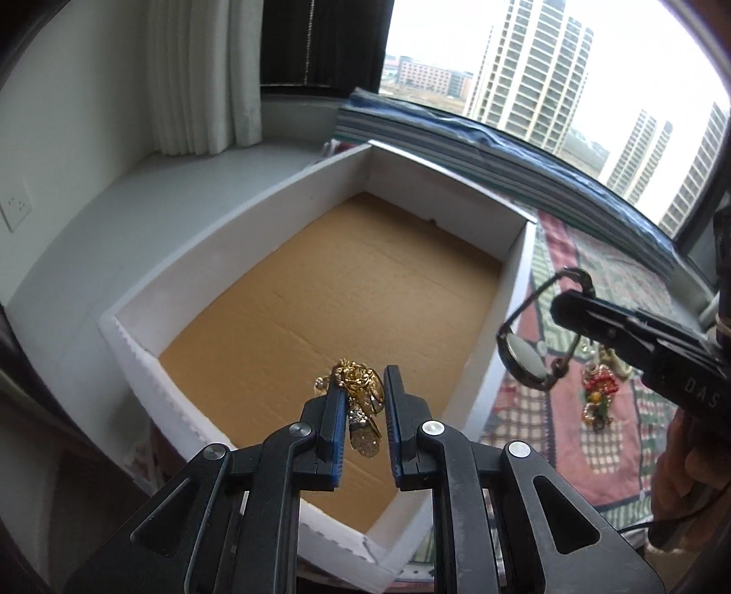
Along the camera's viewing axis, the white box @ 238,219 is 28.1 cm out.
Relative to the camera, the surface at 423,437 sits at a depth of 7.5 cm.
In this photo, of the surface at 266,263 and the surface at 372,213, the one closer to the camera is the surface at 266,263.
The surface at 502,80 has a depth from the camera of 52.8 cm.
The camera sees the surface at 585,361 at a depth of 34.5 cm.
In the real scene, the surface at 266,263 and the white box @ 238,219 are separated by 9.5 cm, point to point.
The surface at 585,361 and the surface at 502,80 sit about 73.5 cm from each other.
